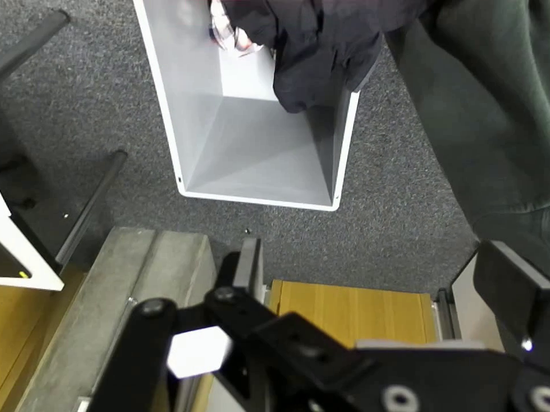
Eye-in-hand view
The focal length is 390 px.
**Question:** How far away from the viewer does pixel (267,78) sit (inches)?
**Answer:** 47.4 inches

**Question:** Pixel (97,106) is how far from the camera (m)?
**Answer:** 1.758 meters

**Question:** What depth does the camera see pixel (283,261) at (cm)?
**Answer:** 250.3 centimeters

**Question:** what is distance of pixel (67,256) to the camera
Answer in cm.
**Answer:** 156.9 centimeters

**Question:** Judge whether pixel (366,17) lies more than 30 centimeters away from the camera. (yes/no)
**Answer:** yes

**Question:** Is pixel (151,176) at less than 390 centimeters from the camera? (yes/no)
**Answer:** yes

